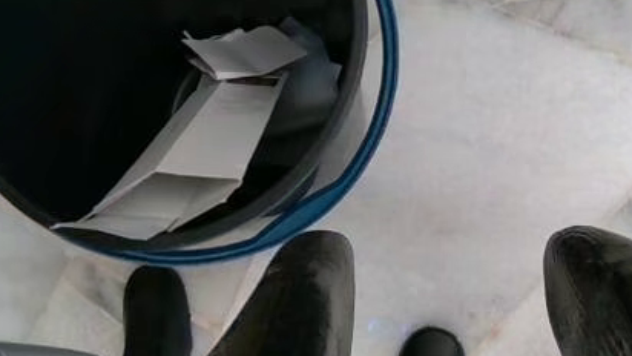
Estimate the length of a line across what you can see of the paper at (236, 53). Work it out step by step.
True span ≈ 10.6 cm
Endpoints: (194, 58), (301, 47)
Apparent span = √((301 − 194)² + (58 − 47)²) = 108 px
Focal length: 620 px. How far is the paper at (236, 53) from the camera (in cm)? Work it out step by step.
Distance = focal length × true span ÷ apparent span = 620 × 10.6 ÷ 108 = 60.9 cm
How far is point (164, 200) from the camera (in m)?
0.388
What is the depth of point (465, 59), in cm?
62.7
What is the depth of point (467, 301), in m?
0.614
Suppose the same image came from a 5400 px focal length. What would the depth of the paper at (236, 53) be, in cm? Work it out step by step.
Distance = focal length × true span ÷ apparent span = 5400 × 10.6 ÷ 108 = 530.0 cm
